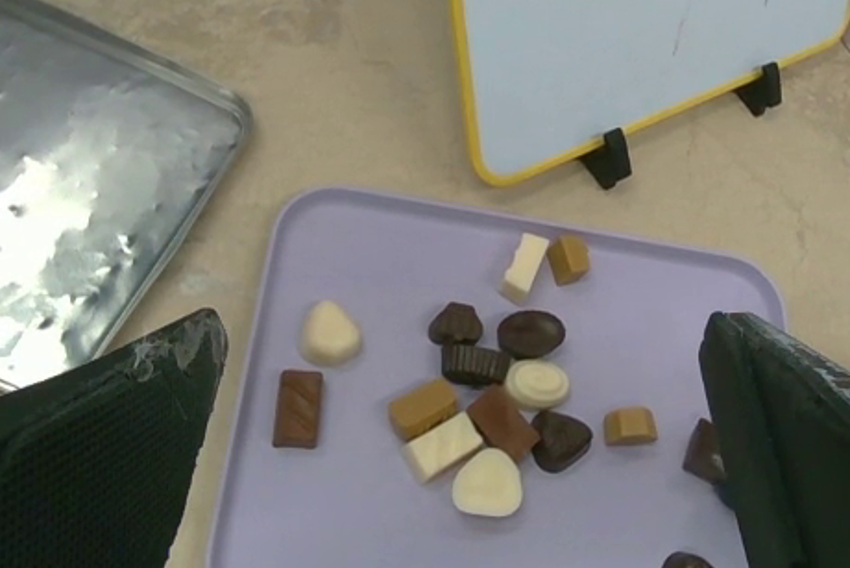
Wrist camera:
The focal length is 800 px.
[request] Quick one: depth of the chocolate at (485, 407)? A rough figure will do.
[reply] 395 mm
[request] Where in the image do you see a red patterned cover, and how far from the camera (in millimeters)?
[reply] not visible
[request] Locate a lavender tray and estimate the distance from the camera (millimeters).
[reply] (337, 557), 360 mm
